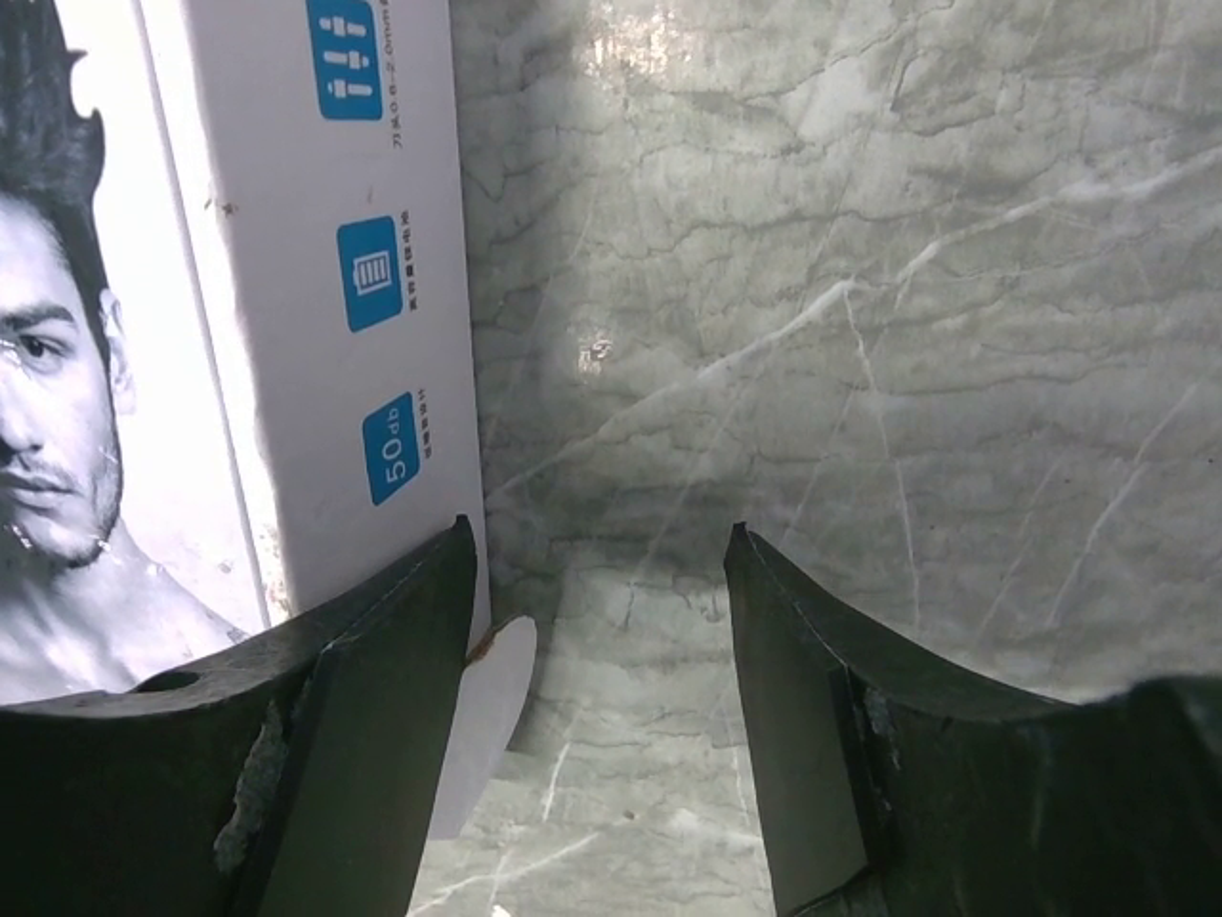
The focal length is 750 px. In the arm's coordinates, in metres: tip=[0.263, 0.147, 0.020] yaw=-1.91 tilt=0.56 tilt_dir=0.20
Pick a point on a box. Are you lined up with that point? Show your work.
Box: pixel (260, 383)
Where the gripper would land: (616, 522)
Offset right in the picture ~ -0.026 m
Offset up in the picture ~ 0.047 m
Picture right, in the arm's axes = (cos(yaw), sin(yaw)) = (cos(-1.91), sin(-1.91)) = (-0.333, -0.943)
Picture up, in the arm's axes = (-sin(yaw), cos(yaw)) = (0.943, -0.333)
Move = offset right * picture right + offset up * picture up = -0.026 * (-0.333, -0.943) + 0.047 * (0.943, -0.333) = (0.053, 0.009) m
Target = tip + move = (0.263, 0.147) + (0.053, 0.009) = (0.316, 0.156) m
Length of the move = sqrt(0.053**2 + 0.009**2) = 0.054 m
Lined up (within 0.02 m)? 0.054 >= 0.02, so no
